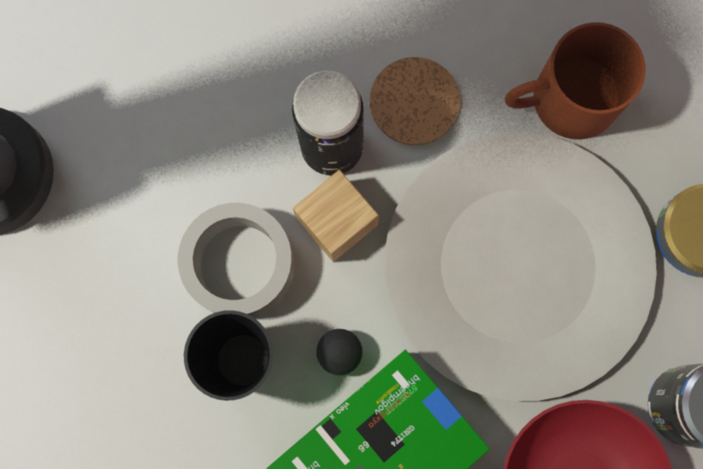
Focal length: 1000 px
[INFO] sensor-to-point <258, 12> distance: 1000 mm
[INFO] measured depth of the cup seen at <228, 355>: 941 mm
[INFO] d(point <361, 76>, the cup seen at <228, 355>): 301 mm
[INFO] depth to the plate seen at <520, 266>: 952 mm
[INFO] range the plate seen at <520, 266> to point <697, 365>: 183 mm
